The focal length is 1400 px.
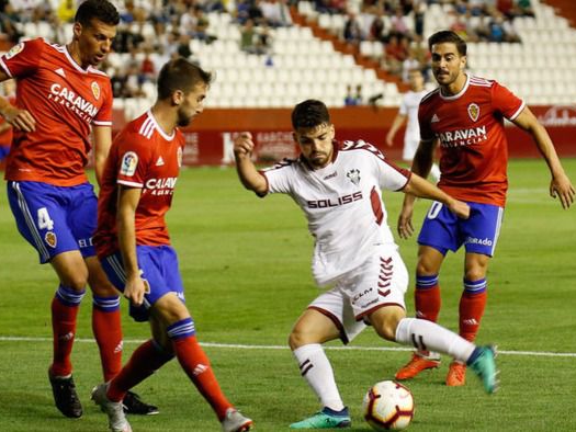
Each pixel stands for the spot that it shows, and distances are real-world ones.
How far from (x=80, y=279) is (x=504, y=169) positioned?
334 cm

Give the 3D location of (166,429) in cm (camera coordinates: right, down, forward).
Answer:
(-69, 121, 792)

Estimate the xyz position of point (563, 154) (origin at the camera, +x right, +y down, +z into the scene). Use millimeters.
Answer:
(8205, -1847, 41488)

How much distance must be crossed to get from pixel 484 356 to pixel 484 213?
2.46m

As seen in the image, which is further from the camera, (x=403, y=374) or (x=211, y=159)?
(x=211, y=159)

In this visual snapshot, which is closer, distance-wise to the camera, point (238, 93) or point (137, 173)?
point (137, 173)

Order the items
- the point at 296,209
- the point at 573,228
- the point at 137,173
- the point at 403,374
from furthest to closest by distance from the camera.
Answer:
the point at 296,209
the point at 573,228
the point at 403,374
the point at 137,173

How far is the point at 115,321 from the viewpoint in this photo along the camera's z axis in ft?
27.8

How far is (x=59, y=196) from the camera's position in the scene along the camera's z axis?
8660mm

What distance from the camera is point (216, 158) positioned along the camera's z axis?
123ft

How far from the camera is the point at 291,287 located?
48.5 ft

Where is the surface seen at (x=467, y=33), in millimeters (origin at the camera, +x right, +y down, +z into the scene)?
(5977, -6069, 46299)

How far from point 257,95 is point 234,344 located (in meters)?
30.5

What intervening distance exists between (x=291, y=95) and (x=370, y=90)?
8.50 feet

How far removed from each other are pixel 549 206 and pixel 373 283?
17395 mm

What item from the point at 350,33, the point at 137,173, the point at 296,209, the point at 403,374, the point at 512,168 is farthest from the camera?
the point at 350,33

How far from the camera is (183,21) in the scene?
4048 centimetres

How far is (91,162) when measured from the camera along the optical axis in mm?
35507

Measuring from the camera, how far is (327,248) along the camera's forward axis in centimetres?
829

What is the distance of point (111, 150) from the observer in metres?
7.64

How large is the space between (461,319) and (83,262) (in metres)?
2.81

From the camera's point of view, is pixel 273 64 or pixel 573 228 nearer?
pixel 573 228

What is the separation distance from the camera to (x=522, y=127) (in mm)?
9776
